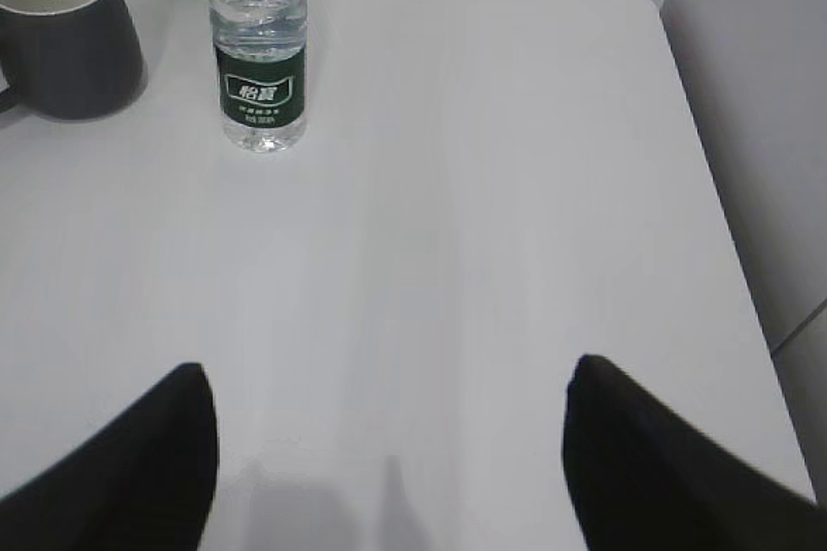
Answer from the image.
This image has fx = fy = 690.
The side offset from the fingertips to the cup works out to 7 in left.
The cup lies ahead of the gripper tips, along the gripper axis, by 13 in.
